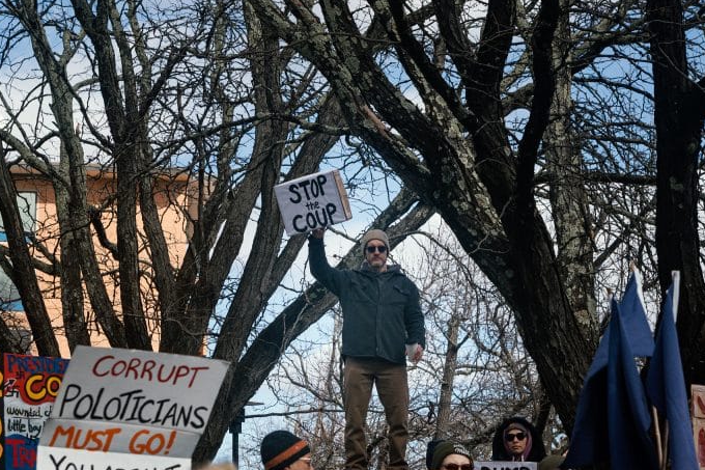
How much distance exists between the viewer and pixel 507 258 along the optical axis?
909cm

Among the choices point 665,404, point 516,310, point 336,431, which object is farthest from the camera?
point 336,431

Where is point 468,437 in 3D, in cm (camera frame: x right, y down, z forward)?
(220, 385, 2691)

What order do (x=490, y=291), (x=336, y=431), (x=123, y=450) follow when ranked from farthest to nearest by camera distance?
(x=336, y=431), (x=490, y=291), (x=123, y=450)

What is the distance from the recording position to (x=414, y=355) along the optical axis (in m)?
10.4

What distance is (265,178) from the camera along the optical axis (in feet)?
52.5

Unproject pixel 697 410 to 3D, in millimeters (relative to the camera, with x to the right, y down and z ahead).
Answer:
(1856, 943, 7604)

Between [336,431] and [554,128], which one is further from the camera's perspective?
[336,431]

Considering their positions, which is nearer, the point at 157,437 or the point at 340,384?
the point at 157,437

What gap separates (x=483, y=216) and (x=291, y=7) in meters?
2.09

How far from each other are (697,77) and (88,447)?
4305mm

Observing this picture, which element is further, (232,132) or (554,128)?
(232,132)

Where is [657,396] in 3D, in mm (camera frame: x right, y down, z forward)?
(1316, 697, 6089)

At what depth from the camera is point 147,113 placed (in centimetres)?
1542

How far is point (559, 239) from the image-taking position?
986 centimetres

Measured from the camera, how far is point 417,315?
1058 centimetres

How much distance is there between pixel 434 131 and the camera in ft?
30.3

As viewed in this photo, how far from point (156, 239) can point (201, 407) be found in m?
8.93

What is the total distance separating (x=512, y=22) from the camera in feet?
29.9

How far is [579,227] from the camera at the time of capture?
32.5 ft

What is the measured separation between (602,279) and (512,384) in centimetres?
739

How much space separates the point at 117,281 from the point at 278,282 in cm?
274

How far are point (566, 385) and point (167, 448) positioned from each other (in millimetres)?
2791
